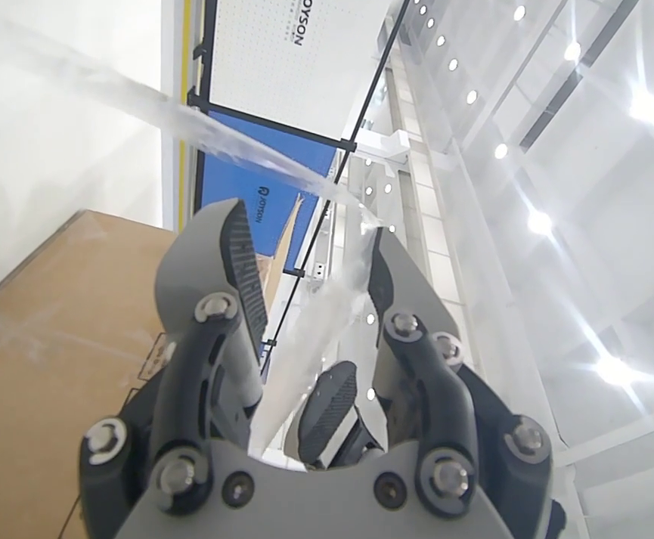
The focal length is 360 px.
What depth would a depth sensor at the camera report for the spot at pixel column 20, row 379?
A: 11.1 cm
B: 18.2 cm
B
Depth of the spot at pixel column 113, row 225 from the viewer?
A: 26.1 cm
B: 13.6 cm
A
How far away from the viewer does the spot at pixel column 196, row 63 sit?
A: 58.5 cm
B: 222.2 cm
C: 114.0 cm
B
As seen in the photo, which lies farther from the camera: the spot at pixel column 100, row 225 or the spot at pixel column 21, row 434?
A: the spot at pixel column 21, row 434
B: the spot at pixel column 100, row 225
B
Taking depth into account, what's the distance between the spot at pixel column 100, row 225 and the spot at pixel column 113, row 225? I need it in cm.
0.8 cm
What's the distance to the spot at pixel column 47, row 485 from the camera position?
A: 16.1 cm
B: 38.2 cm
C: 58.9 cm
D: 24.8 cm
A
